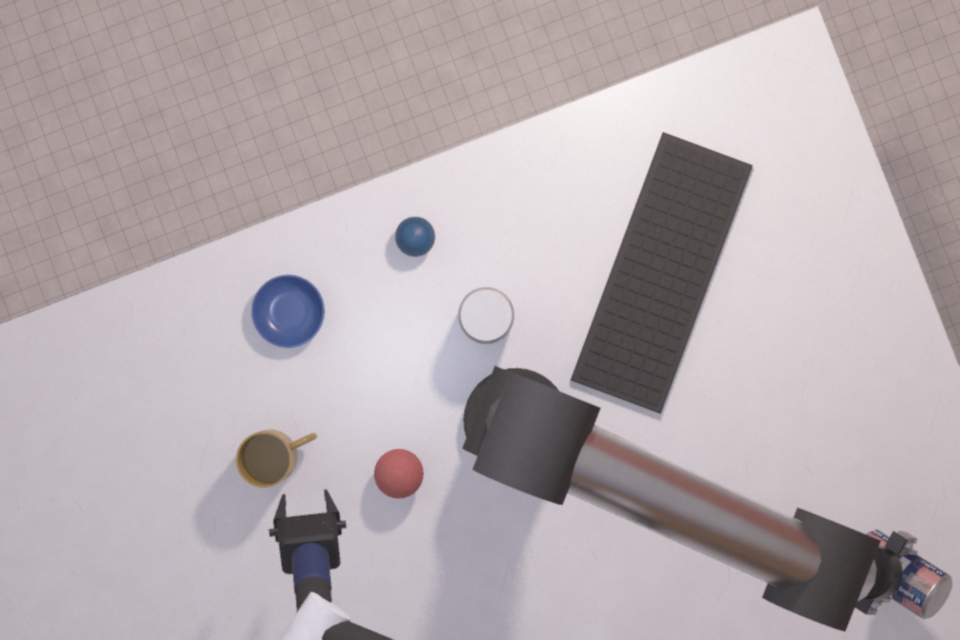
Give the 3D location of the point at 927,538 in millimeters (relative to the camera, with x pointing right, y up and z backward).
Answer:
(604, -295, -2894)

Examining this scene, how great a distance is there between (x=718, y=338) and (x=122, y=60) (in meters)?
1.438

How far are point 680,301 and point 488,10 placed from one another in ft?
3.700

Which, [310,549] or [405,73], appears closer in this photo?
[310,549]

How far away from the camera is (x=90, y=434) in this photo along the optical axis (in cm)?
289.7

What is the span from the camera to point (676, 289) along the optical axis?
288.3 cm

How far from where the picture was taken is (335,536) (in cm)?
262.7

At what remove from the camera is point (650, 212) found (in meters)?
2.885

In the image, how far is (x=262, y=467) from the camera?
289.2 cm

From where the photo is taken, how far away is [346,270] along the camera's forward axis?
9.518 ft

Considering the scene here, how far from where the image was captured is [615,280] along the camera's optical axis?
2883 mm

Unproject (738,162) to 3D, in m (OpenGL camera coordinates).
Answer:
(0.348, 0.212, -2.889)

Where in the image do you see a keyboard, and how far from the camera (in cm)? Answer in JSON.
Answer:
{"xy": [661, 272], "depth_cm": 288.7}

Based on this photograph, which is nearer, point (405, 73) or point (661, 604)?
point (661, 604)

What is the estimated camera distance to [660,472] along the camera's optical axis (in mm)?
2414

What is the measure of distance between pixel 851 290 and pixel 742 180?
210 mm

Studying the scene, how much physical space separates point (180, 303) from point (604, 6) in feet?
4.129

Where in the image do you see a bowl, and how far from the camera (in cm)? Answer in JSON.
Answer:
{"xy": [288, 311], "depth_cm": 289.6}

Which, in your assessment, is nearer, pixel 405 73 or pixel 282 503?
pixel 282 503
